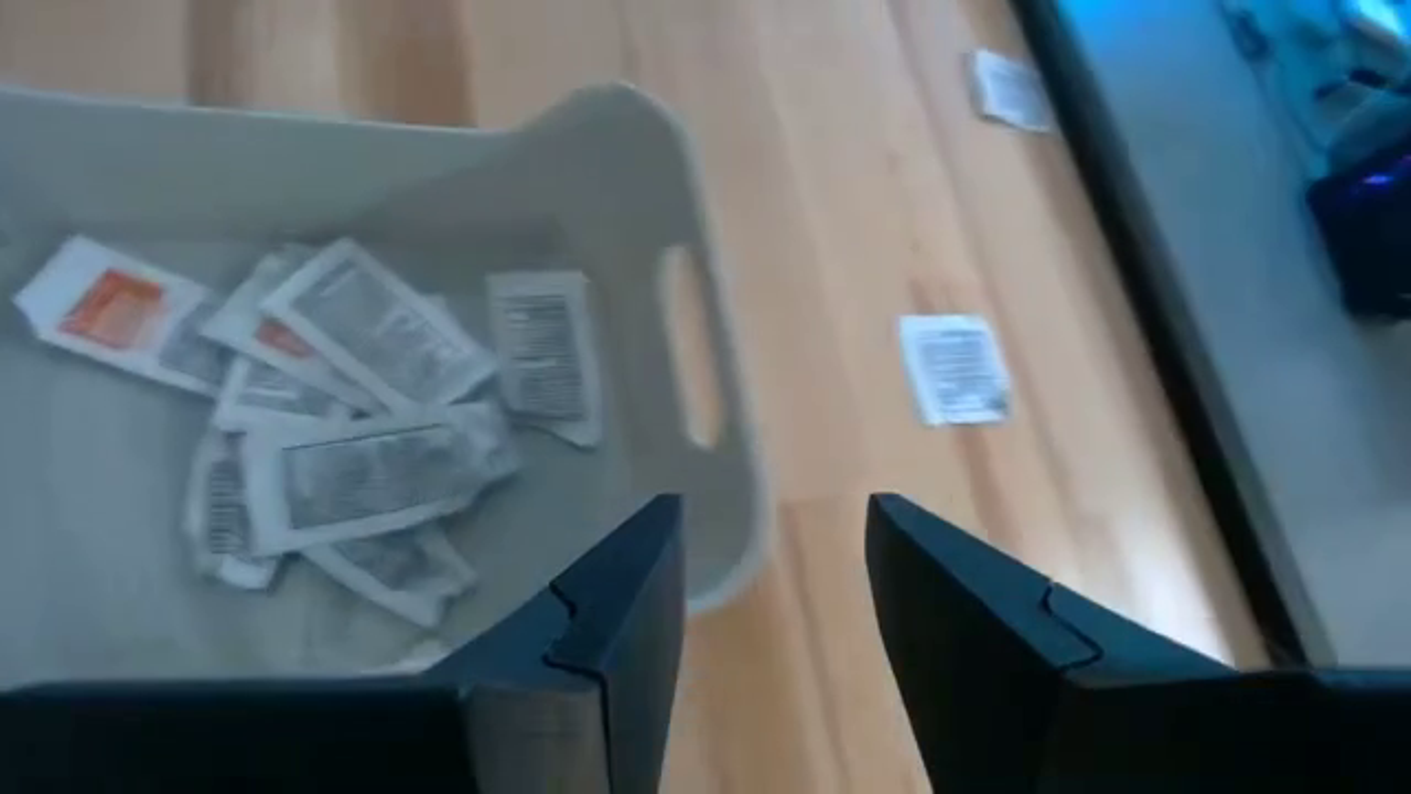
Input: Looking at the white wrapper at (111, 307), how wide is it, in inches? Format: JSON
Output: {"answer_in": 1.2}
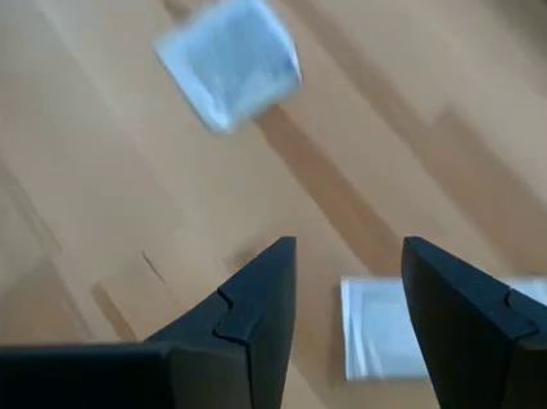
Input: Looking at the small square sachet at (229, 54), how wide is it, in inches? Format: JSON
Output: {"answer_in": 2.1}
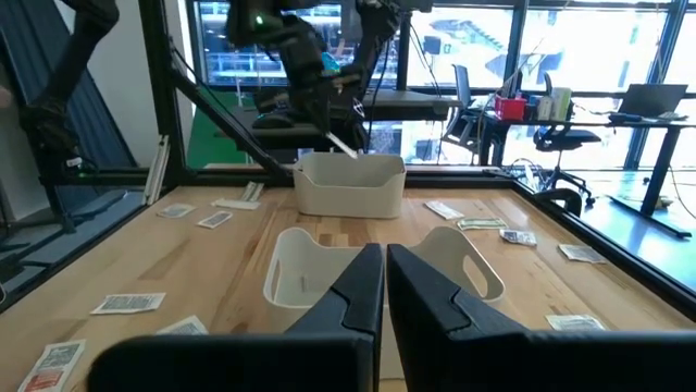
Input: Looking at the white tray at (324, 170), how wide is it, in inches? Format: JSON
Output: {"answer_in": 7.2}
